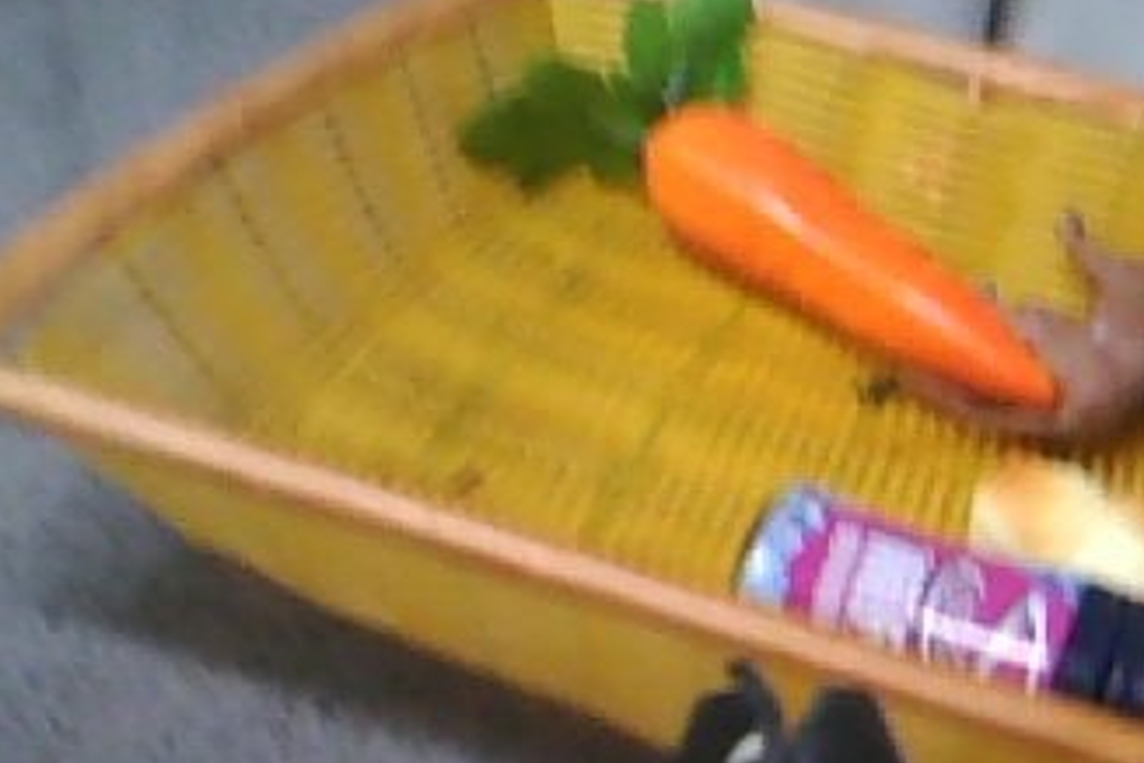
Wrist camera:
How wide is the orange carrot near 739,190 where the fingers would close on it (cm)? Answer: 3.1 cm
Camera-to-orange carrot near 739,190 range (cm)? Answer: 47.1 cm
